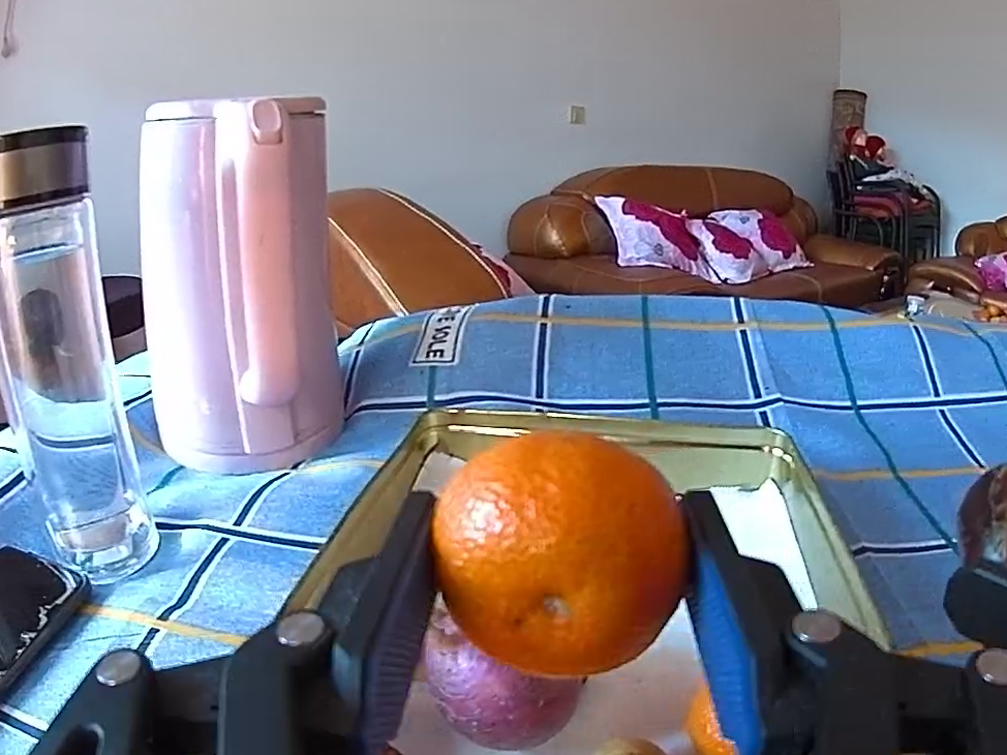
open gripper how much for the orange seen at (562,552), in m? Roughly is fine. Tell me briefly.
The orange seen at (562,552): about 0.04 m.
Distance of the orange seen at (562,552) from the lens, in m? Roughly is fine. Tell me briefly.
0.09 m, roughly.
